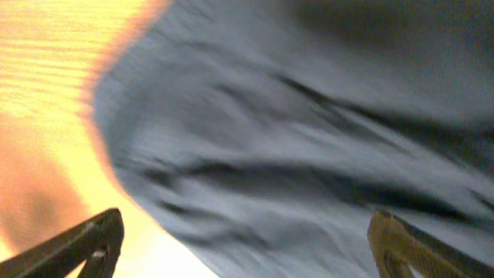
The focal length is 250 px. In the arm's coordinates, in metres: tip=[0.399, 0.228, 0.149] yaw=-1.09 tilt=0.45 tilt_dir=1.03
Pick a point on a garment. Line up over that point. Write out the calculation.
Garment: at (294, 115)
Where the gripper would land: (284, 165)
Gap right in the image ≈ 0.009 m
Gap up in the image ≈ 0.049 m
Image right, in the arm's axes = (cos(yaw), sin(yaw)) = (cos(-1.09), sin(-1.09)) = (0.462, -0.887)
Image up, in the arm's axes = (-sin(yaw), cos(yaw)) = (0.887, 0.462)
Move = gap right × image right + gap up × image up = 0.009 × (0.462, -0.887) + 0.049 × (0.887, 0.462) = (0.048, 0.015) m
Goal = tip + move = (0.399, 0.228) + (0.048, 0.015) = (0.447, 0.243) m
Length of the move = √(0.048² + 0.015²) = 0.050 m
Lined up to begin with (within 0.02 m)? 0.050 ≥ 0.02, so no
